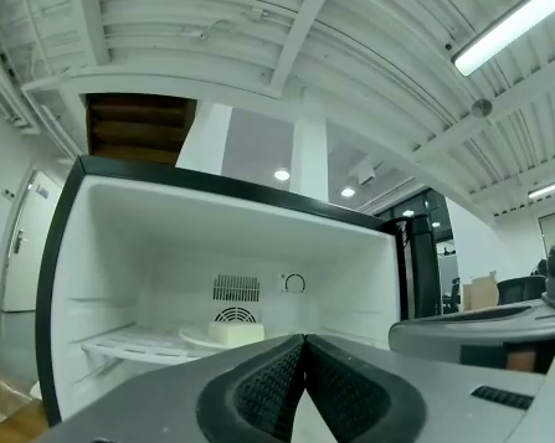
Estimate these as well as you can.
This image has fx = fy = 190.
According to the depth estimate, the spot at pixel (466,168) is 2.79 m from the camera.
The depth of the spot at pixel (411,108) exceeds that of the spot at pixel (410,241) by 1.84 m.
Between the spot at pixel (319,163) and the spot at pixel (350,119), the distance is 1.15 m.
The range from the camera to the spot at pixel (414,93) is 1.89 m.
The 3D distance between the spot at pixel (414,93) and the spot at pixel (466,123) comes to 1.03 m.
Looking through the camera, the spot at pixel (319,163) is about 1.82 m away.
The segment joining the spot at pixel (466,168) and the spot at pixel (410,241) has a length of 4.59 m.
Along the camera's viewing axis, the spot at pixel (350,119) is 2.36 m out.
